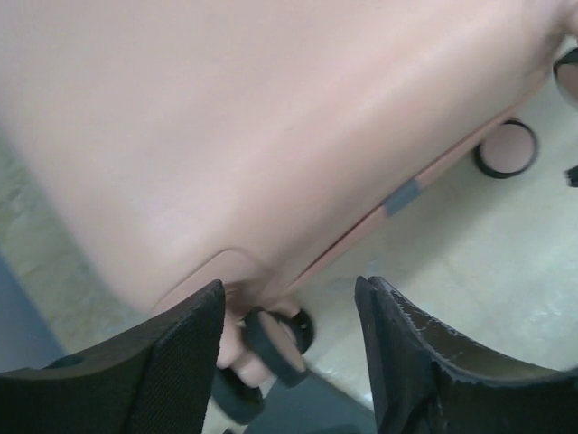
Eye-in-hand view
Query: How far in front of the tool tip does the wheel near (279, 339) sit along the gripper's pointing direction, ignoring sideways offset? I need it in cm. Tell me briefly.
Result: Approx. 2.6 cm.
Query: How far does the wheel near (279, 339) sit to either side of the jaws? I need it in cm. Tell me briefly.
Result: 1.7 cm to the left, approximately.
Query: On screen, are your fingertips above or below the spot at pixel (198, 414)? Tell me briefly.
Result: In the frame, the fingertips are above the spot at pixel (198, 414).
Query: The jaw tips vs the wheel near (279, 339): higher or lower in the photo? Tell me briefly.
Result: The jaw tips are higher in the photo.
